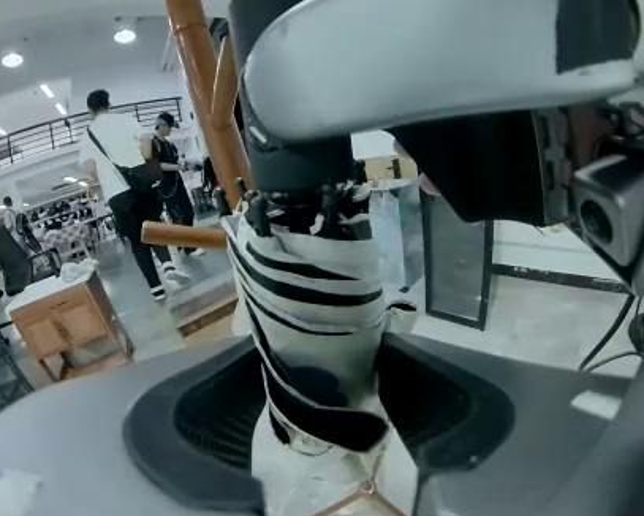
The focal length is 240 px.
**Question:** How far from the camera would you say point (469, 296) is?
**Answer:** About 123.1cm from the camera.

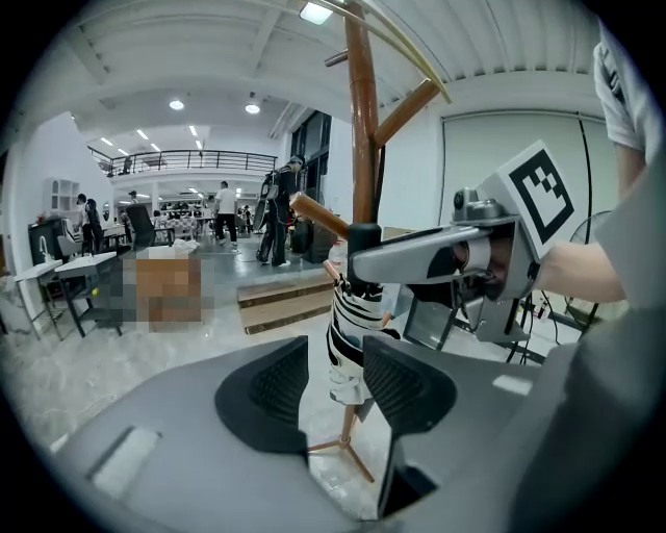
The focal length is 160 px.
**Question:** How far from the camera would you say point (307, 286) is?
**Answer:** About 193.4cm from the camera.

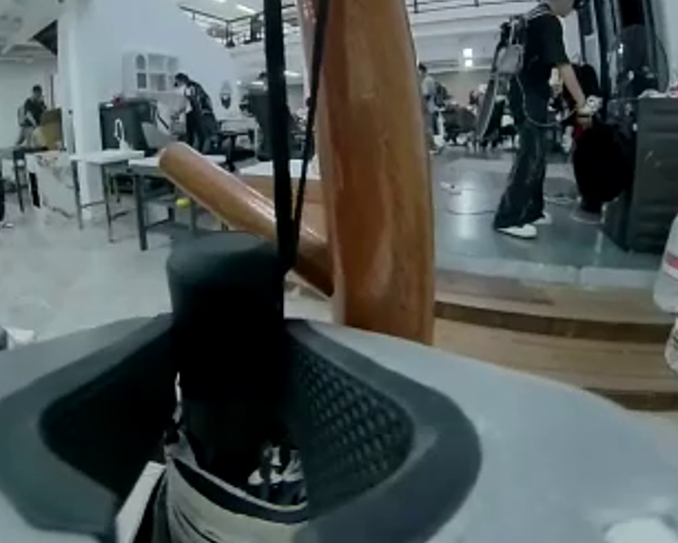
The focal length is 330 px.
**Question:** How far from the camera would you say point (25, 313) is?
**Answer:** About 145.7cm from the camera.

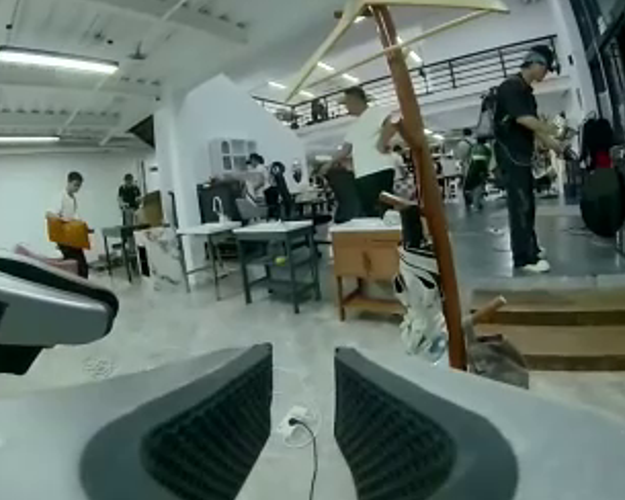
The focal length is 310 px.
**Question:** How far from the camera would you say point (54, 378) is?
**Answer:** About 178.2cm from the camera.

